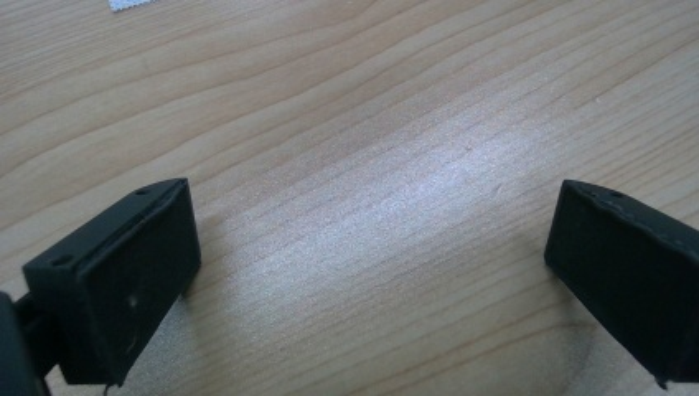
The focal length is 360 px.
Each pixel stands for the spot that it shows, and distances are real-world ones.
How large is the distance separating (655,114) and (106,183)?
177 millimetres

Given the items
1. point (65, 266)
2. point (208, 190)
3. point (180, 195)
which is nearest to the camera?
point (65, 266)

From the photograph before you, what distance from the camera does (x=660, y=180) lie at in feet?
0.36

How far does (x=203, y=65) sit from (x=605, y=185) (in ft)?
0.45

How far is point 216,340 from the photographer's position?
0.09 meters

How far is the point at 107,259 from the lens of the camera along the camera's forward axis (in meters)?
0.06

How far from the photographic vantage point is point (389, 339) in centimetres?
9.3

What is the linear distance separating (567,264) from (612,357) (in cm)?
3.4

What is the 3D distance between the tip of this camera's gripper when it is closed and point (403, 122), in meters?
0.03

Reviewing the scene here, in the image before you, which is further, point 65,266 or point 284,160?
point 284,160

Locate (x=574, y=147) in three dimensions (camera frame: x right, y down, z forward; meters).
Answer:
(0.072, -0.016, 0.114)

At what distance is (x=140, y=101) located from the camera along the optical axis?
118 mm

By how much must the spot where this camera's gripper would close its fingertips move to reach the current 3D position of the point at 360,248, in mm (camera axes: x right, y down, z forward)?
(-7, 12, -10)

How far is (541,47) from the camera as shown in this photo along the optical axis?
128mm

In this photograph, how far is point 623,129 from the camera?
0.381ft

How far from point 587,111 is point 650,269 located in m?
0.07

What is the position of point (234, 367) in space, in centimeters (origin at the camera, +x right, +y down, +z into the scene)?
(-2.9, 4.3, 9.1)

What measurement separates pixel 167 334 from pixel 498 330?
0.09 m

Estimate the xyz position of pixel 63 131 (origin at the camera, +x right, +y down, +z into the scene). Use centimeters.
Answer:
(-9.2, -2.2, 11.4)

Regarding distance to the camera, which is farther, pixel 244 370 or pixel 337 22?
pixel 337 22

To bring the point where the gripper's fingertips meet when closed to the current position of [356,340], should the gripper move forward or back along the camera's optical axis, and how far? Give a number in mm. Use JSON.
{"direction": "back", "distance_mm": 18}

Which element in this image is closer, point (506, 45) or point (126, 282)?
point (126, 282)

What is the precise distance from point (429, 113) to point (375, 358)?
0.08m

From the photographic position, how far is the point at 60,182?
0.352 ft

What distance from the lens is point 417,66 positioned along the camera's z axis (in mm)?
124

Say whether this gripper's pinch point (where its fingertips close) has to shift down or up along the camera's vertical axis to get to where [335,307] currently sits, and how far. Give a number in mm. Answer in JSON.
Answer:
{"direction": "down", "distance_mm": 27}

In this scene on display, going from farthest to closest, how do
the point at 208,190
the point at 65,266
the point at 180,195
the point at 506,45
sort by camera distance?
the point at 506,45
the point at 208,190
the point at 180,195
the point at 65,266
